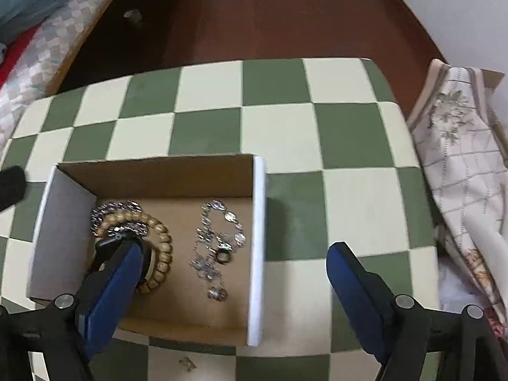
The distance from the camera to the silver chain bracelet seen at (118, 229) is 237 millimeters.
